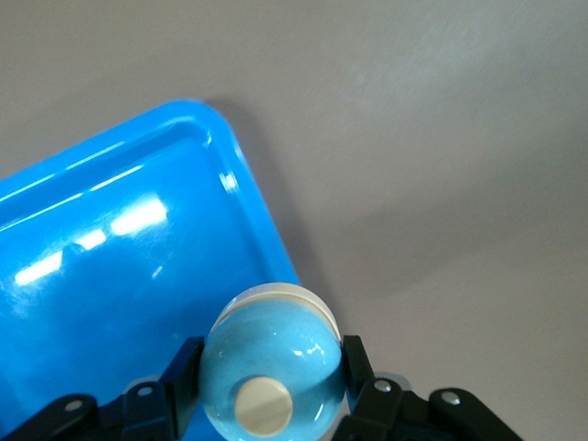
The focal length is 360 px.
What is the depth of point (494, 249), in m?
0.275
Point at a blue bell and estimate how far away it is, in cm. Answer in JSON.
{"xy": [271, 367], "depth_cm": 12.0}
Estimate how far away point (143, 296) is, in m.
0.286
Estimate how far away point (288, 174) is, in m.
0.271
